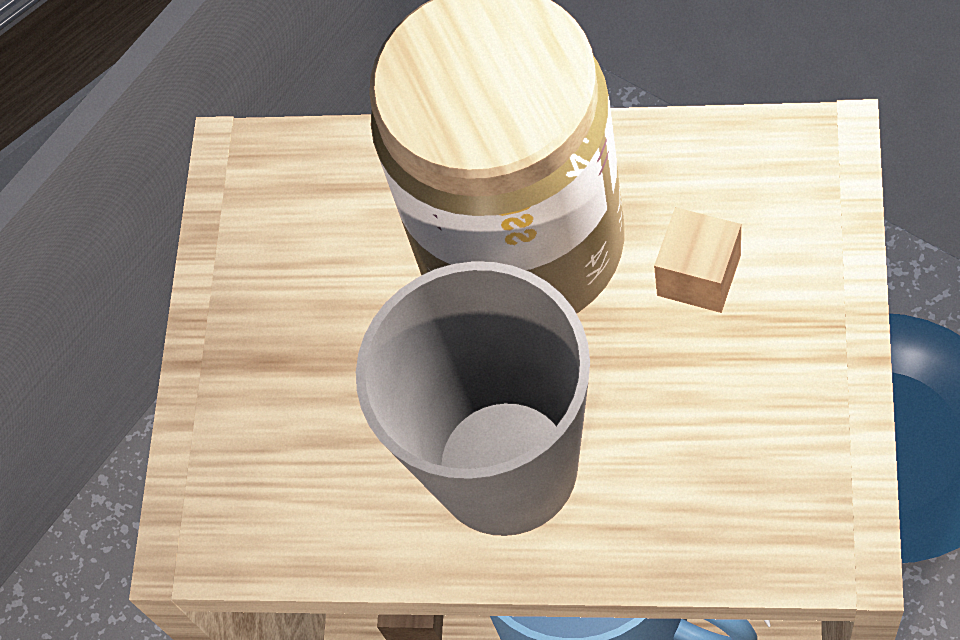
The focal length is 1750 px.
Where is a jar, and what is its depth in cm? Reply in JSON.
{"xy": [500, 142], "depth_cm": 52.7}
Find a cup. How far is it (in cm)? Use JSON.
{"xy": [480, 392], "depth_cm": 59.9}
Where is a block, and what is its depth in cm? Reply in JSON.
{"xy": [698, 259], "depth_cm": 59.9}
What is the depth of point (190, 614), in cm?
61.9
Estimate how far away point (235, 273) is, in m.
0.65
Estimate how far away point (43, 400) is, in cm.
127.3
